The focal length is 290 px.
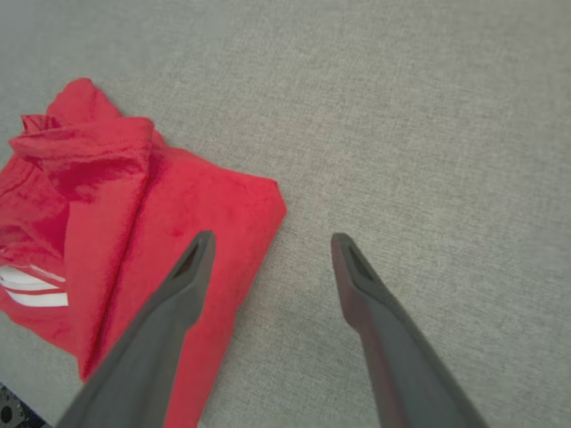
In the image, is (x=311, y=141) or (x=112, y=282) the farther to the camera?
(x=311, y=141)

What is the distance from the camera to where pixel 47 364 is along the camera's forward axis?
206mm

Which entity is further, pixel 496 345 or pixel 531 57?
pixel 531 57

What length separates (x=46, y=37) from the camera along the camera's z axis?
0.27m

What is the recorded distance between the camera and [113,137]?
0.514 feet

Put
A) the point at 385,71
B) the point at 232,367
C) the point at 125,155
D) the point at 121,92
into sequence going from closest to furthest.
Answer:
the point at 125,155 → the point at 232,367 → the point at 385,71 → the point at 121,92

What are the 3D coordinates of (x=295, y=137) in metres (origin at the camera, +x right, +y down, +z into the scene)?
(0.007, -0.052, 0.199)

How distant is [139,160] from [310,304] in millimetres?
129

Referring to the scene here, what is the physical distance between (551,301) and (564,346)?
0.074 feet

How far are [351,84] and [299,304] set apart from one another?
15.1cm

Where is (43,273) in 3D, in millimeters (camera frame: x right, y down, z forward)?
(-159, 39, 176)

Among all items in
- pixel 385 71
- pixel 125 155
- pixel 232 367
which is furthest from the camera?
pixel 385 71

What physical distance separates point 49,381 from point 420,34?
14.81 inches

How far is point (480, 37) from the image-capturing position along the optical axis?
203 millimetres

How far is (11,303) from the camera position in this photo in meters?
0.20

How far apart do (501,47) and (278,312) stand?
22.7 cm

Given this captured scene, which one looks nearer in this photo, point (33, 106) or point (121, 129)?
point (121, 129)

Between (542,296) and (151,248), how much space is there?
0.708ft

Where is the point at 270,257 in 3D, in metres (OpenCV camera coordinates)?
(-0.010, 0.028, 0.184)

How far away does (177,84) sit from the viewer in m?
0.23

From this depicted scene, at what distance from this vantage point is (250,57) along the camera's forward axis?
0.728ft

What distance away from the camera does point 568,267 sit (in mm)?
160

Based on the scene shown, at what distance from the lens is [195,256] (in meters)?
0.09
